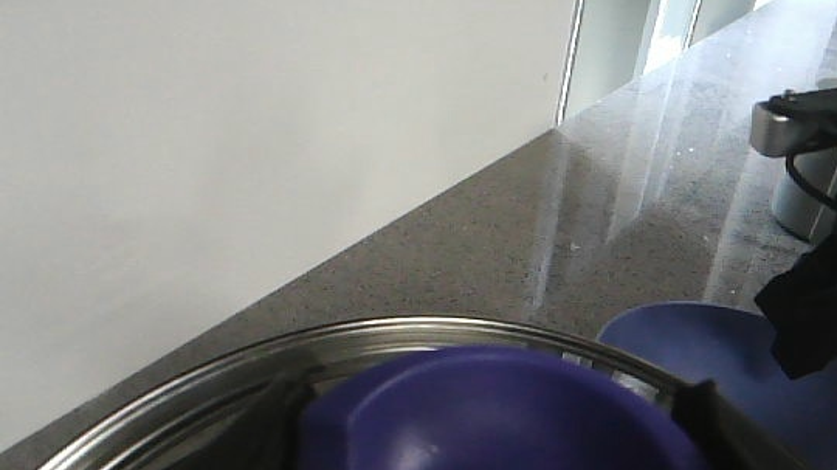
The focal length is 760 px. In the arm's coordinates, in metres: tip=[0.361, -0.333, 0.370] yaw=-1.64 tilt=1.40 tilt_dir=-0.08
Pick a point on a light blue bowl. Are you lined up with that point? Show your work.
Light blue bowl: at (828, 416)
Where the gripper would land if lowered vertically: (494, 432)
Offset right in the picture: about 0.211 m
Offset up in the picture: about 0.235 m
Picture right, in the arm's axes = (cos(yaw), sin(yaw)) = (cos(-1.64), sin(-1.64)) = (-0.069, -0.998)
Picture up, in the arm's axes = (-sin(yaw), cos(yaw)) = (0.998, -0.069)
Move = offset right * picture right + offset up * picture up = 0.211 * (-0.069, -0.998) + 0.235 * (0.998, -0.069) = (0.220, -0.227) m
New position = tip + move = (0.361, -0.333) + (0.220, -0.227) = (0.581, -0.560) m
Length of the move = sqrt(0.220^2 + (-0.227)^2) = 0.316 m
Lined up (within 0.02 m)? 0.316 >= 0.02, so no
